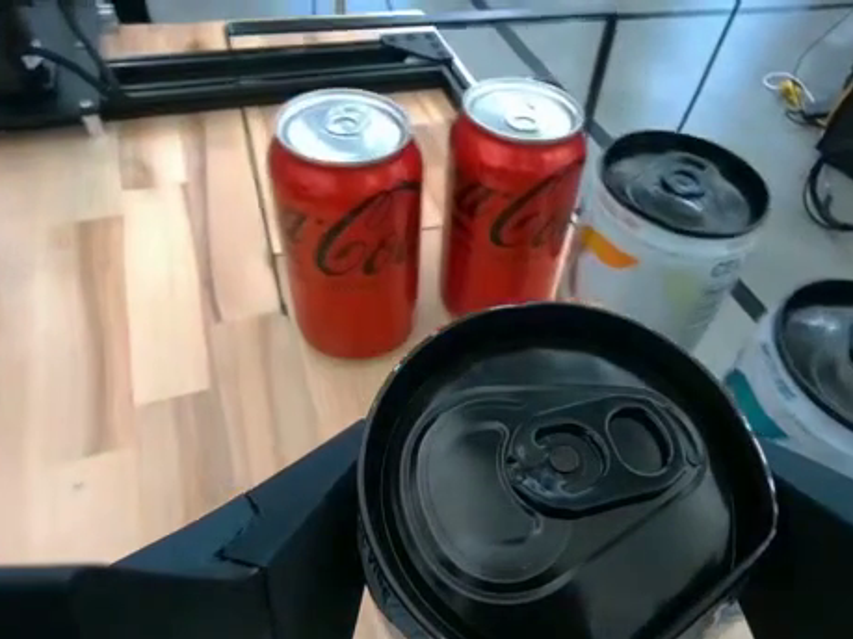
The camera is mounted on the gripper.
If a plate must go to the left of both the red can at column 344, row 156 and the black-topped can at column 567, row 508 in the image, which one must it go beside, the black-topped can at column 567, row 508 or the red can at column 344, row 156?
A. the red can
B. the black-topped can
A. the red can
To push the black-topped can at column 567, row 508 away from the red can at column 344, row 156, which side of the black-topped can at column 567, row 508 does my hand go on, left or right, from the camera's view?
A. right
B. left
B. left
